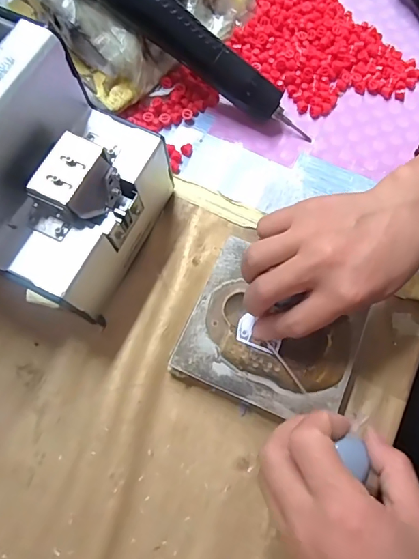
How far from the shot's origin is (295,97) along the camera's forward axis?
15.12 inches

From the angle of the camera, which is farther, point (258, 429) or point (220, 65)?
point (220, 65)

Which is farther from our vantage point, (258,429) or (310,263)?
(258,429)

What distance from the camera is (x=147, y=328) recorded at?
331 millimetres

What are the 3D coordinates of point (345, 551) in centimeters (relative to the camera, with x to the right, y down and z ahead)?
(6.0, 11.8, 19.8)

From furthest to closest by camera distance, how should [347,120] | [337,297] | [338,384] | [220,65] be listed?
1. [347,120]
2. [220,65]
3. [338,384]
4. [337,297]

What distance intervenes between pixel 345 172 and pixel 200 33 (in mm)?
166

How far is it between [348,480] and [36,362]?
230 millimetres

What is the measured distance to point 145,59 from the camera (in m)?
0.372

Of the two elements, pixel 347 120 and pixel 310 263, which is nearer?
pixel 310 263

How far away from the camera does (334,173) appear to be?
1.192 ft

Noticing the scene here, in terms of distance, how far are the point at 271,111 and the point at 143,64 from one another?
11.7cm

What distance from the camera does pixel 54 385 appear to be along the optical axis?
1.079 ft

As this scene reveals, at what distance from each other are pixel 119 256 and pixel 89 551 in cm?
18.9

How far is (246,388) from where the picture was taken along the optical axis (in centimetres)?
29.5

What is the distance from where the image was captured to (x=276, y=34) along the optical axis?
40.2 centimetres

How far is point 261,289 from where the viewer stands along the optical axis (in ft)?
0.815

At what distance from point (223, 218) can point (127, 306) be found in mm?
103

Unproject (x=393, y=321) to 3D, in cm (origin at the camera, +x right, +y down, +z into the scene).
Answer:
(14.2, 3.1, 32.9)

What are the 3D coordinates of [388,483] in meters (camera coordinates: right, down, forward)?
(0.092, 0.104, 0.228)

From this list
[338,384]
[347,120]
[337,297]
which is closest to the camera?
[337,297]

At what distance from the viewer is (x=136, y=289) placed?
1.123ft

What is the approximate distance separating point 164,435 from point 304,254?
6.39 inches
